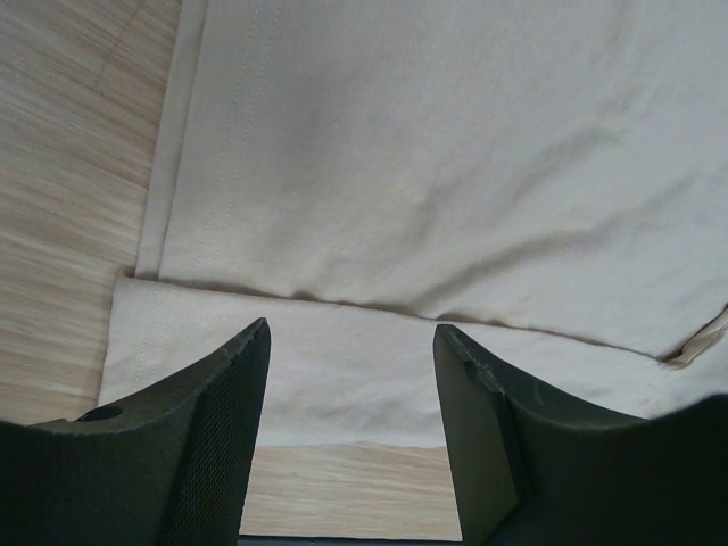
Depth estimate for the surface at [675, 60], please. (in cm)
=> 22.0 cm
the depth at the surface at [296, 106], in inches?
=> 6.7 in
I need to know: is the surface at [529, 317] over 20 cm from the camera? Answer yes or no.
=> yes
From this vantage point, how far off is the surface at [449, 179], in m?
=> 0.211 m
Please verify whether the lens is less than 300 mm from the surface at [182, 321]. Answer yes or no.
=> yes
